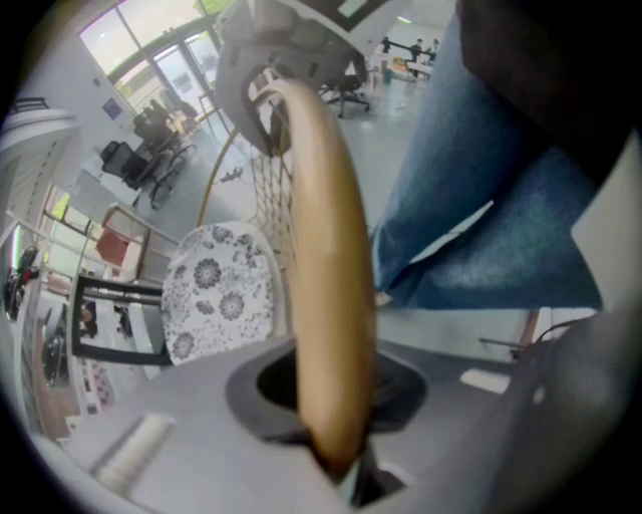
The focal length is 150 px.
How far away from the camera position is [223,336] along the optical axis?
0.29 m

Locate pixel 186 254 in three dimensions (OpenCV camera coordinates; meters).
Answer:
(-0.382, -0.004, 0.339)

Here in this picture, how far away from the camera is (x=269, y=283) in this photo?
1.060 ft

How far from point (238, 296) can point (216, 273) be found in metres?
0.09

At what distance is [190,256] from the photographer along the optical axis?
34.1 centimetres

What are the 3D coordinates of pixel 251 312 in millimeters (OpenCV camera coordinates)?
(-159, 128, 310)

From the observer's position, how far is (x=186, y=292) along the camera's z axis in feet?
1.06

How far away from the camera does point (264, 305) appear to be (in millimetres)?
307

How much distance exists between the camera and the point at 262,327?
0.29 m

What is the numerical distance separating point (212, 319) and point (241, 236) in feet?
0.73

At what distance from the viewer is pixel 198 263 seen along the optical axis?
1.129 ft

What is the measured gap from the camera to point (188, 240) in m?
0.34

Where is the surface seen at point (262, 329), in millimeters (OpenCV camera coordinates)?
(-125, 155, 286)

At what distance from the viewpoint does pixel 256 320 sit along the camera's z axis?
29.9 cm
